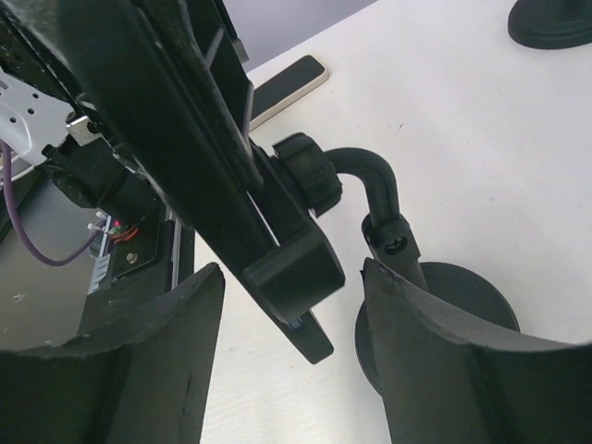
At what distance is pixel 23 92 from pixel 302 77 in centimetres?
33.1

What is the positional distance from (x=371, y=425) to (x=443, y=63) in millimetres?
390

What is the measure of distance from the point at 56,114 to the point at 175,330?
1.287ft

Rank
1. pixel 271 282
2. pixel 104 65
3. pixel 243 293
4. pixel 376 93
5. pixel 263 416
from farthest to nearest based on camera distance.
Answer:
pixel 376 93 → pixel 243 293 → pixel 263 416 → pixel 271 282 → pixel 104 65

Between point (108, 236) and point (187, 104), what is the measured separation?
0.513 meters

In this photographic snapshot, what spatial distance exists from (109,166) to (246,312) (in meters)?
0.244

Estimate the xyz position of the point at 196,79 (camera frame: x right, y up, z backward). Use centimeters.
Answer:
(-2.2, 3.2, -7.7)

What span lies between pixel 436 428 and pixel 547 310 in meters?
0.219

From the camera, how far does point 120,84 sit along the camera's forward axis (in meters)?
0.067

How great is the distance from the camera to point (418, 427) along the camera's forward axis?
3.17 inches

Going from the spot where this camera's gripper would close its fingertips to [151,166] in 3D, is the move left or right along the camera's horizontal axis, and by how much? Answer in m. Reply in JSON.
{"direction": "left", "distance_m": 0.029}

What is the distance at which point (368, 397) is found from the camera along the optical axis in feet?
0.849

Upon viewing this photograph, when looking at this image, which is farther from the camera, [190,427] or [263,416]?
[263,416]

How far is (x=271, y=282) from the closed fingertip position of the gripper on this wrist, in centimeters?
6.0

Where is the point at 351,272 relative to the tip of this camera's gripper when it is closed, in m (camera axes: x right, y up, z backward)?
(0.050, -0.023, -0.171)

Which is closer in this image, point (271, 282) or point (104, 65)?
point (104, 65)

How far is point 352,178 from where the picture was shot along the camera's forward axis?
1.253 feet

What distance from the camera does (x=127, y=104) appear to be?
0.068 metres

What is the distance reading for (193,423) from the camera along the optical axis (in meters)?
0.098

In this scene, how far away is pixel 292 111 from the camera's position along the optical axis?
1.630ft

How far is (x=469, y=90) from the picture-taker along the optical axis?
14.92 inches

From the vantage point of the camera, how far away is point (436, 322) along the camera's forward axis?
8.2cm

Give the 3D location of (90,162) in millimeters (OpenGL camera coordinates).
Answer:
(-231, 72, -400)

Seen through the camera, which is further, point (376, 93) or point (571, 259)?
point (376, 93)

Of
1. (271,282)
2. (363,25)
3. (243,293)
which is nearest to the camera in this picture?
(271,282)

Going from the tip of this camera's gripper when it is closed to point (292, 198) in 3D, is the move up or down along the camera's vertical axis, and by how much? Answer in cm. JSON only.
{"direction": "up", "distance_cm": 2.5}

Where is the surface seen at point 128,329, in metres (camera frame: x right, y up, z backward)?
(-0.038, -0.023, -0.081)
